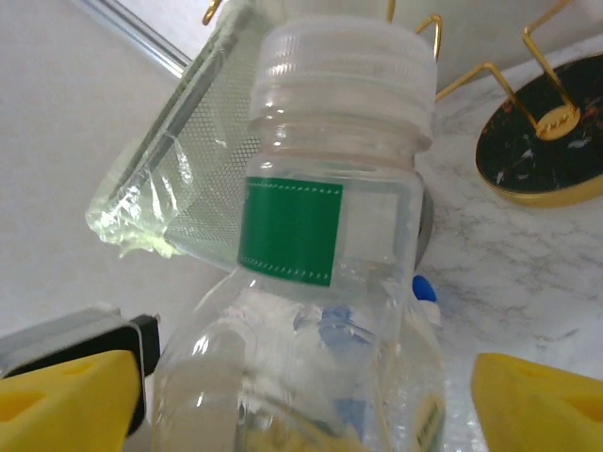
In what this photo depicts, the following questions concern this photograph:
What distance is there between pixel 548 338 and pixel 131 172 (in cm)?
32.7

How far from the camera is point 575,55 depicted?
0.378 m

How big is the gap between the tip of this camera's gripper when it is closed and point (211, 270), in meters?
0.707

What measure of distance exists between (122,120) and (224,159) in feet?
1.687

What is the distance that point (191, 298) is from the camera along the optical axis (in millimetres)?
749

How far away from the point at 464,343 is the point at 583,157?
7.13 inches

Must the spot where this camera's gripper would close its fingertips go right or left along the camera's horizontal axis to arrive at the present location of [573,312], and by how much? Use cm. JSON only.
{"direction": "right", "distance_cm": 19.8}

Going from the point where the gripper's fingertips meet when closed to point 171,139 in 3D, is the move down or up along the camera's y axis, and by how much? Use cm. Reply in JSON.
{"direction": "up", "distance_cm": 9.7}

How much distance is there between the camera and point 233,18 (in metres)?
0.265

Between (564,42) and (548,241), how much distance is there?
0.240 metres

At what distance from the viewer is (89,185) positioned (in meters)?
0.649

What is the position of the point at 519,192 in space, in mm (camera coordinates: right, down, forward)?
(194, -32, 327)

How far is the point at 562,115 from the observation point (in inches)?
12.92

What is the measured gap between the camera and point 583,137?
30.6cm

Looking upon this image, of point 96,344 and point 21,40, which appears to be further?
point 21,40

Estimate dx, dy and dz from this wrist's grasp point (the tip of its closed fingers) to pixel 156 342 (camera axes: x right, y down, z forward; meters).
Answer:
(-0.055, 0.007, 0.046)

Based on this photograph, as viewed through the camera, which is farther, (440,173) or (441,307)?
(440,173)

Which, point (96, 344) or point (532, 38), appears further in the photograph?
point (532, 38)

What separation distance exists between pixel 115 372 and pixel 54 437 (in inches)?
0.77

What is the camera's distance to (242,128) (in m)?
0.269

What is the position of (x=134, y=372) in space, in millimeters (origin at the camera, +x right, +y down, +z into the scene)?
(-42, 36, 94)

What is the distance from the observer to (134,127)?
0.693m

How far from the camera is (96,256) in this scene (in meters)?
0.653

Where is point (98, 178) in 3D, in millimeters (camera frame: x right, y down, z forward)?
(-362, -90, 658)

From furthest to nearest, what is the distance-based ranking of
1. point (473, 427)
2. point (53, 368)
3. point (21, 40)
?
point (21, 40) > point (473, 427) > point (53, 368)

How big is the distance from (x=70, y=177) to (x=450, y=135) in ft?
1.999

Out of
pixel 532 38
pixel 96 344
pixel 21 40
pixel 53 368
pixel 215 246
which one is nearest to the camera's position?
pixel 53 368
